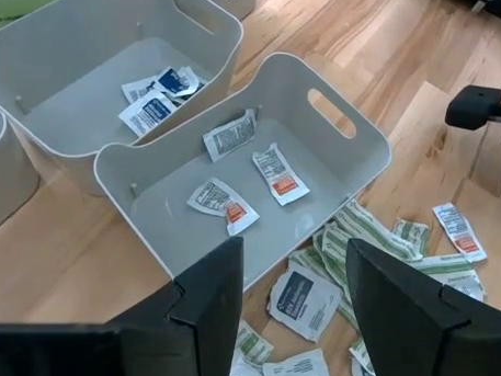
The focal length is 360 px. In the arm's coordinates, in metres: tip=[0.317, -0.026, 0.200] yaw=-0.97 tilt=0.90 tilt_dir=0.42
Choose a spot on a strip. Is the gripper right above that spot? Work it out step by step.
Strip: at (455, 225)
Spot straight below the gripper: (222, 343)
Gap right in the picture ≈ 0.222 m
Gap up in the picture ≈ 0.112 m
Picture right, in the arm's axes = (cos(yaw), sin(yaw)) = (cos(-0.97), sin(-0.97)) = (0.565, -0.825)
Picture up, in the arm's axes = (-sin(yaw), cos(yaw)) = (0.825, 0.565)
Move = gap right × picture right + gap up × picture up = 0.222 × (0.565, -0.825) + 0.112 × (0.825, 0.565) = (0.218, -0.120) m
New position = tip + move = (0.317, -0.026) + (0.218, -0.120) = (0.535, -0.146) m
Length of the move = √(0.218² + (-0.120)²) = 0.249 m
Lined up (within 0.02 m)? 0.249 ≥ 0.02, so no
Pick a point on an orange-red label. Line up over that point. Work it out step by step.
Orange-red label: at (285, 185)
Spot straight below the gripper: (222, 343)
Gap right in the picture ≈ 0.050 m
Gap up in the picture ≈ 0.138 m
Picture right, in the arm's axes = (cos(yaw), sin(yaw)) = (cos(-0.97), sin(-0.97)) = (0.565, -0.825)
Picture up, in the arm's axes = (-sin(yaw), cos(yaw)) = (0.825, 0.565)
Move = gap right × picture right + gap up × picture up = 0.050 × (0.565, -0.825) + 0.138 × (0.825, 0.565) = (0.142, 0.037) m
New position = tip + move = (0.317, -0.026) + (0.142, 0.037) = (0.459, 0.011) m
Length of the move = √(0.142² + 0.037²) = 0.147 m
Already lined up (within 0.02 m)? 0.147 ≥ 0.02, so no
